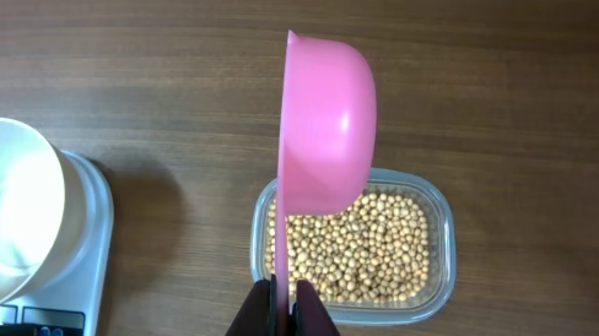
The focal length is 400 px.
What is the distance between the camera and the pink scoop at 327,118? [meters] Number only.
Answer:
0.104
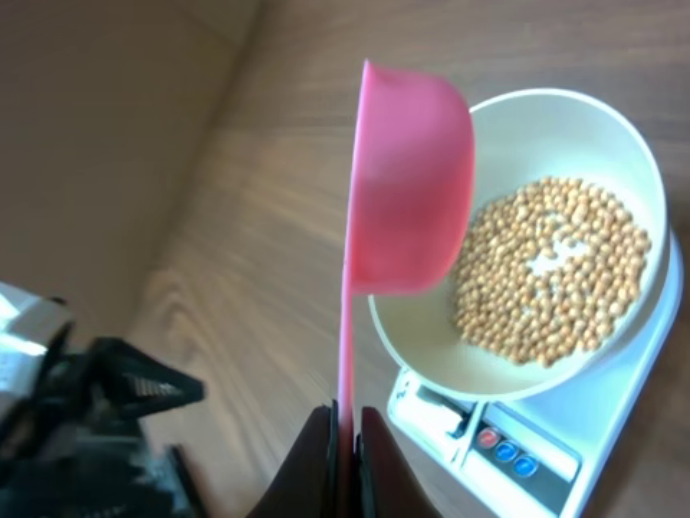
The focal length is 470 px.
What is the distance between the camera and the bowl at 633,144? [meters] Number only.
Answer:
0.204
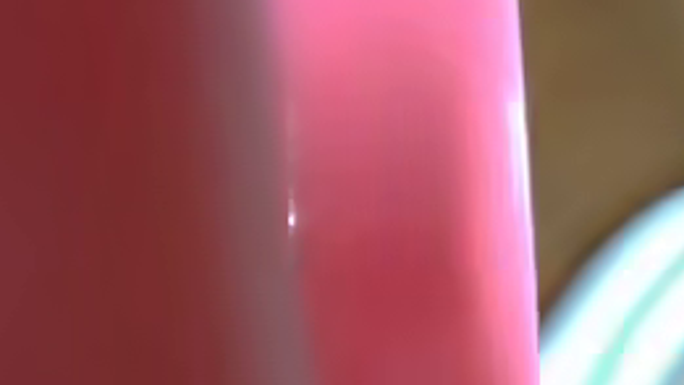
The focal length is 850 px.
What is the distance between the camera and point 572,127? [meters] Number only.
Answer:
0.232
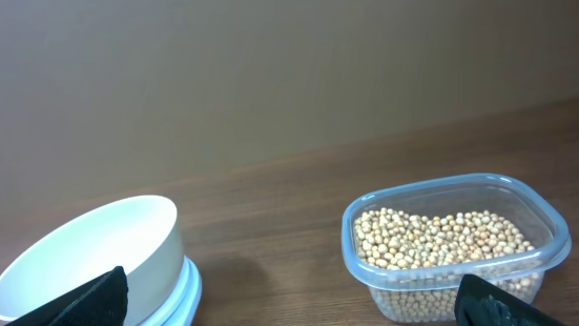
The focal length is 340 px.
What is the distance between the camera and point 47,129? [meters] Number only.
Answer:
0.651
